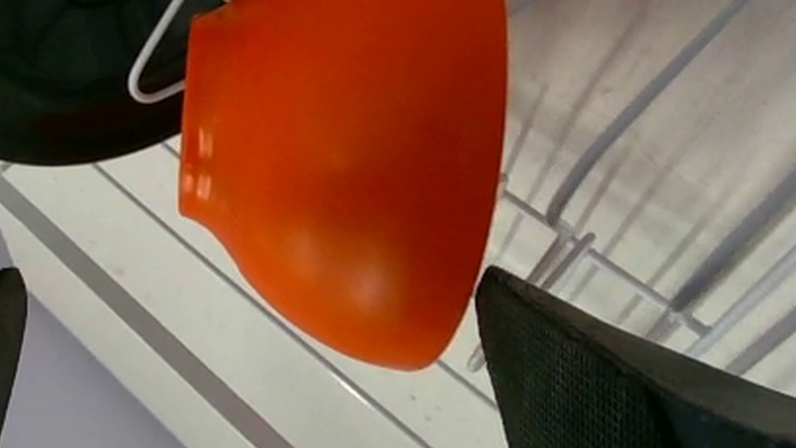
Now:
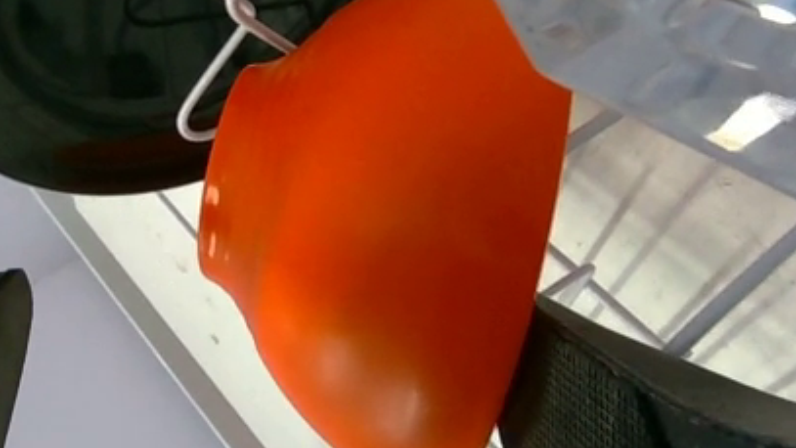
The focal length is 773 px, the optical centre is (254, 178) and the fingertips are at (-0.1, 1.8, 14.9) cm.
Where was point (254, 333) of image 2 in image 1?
[237, 259]
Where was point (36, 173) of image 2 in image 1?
[10, 147]
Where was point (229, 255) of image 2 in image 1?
[209, 191]
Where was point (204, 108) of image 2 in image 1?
[150, 74]
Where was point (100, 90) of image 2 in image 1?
[55, 68]
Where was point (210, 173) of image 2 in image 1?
[185, 117]
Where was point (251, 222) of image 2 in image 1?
[228, 155]
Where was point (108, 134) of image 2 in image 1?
[68, 106]
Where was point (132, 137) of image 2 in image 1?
[88, 109]
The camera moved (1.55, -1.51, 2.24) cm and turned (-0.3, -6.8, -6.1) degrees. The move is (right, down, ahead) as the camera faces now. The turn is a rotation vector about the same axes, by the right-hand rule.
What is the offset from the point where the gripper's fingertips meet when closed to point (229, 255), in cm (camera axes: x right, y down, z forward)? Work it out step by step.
Match in image 1: (209, 191)
Lens distortion: small
With the camera's turn undone = (209, 191) rotated by (0.3, 6.8, 6.1) degrees = (300, 187)
Shift in x = 300 - 229 = 71 px
Pixels from centre = 300 - 254 = 46 px
Depth = (focal length * move right - pixels from centre * move ahead) / shift = (773 * 1.55 - 46 * 2.24) / 71 = (1198.15 - 103.04) / 71 = 1095.11 / 71 = 15.4 cm
Right of the camera = (x - centre x) * depth / focal length = (229 - 254) * 15.4 / 773 = -0.5 cm
Down from the camera = (y - centre y) * depth / focal length = (255 - 178) * 15.4 / 773 = 1.5 cm
From the fingertips = (right, down, depth) - fingertips = (-0.5, 1.5, 15.4) - (-0.1, 1.8, 14.9) = (-0.4, -0.3, 0.5) cm
Between the fingers? maybe
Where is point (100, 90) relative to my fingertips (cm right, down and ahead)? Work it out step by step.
Match in image 1: (55, 68)
Lens distortion: small
With the camera's turn undone = (55, 68) rotated by (0.3, 6.8, 6.1) degrees = (163, 51)
Shift in x = 163 - 100 = 63 px
Pixels from centre = 163 - 254 = -91 px
Depth = (focal length * move right - pixels from centre * move ahead) / shift = (773 * 1.55 - (-91) * 2.24) / 63 = (1198.15 - (-203.84)) / 63 = 1401.99 / 63 = 22.3 cm
Right of the camera = (x - centre x) * depth / focal length = (100 - 254) * 22.3 / 773 = -4.4 cm
Down from the camera = (y - centre y) * depth / focal length = (90 - 178) * 22.3 / 773 = -2.5 cm
From the fingertips = (right, down, depth) - fingertips = (-4.4, -2.5, 22.3) - (-0.1, 1.8, 14.9) = (-4.3, -4.3, 7.4) cm
Between the fingers? no
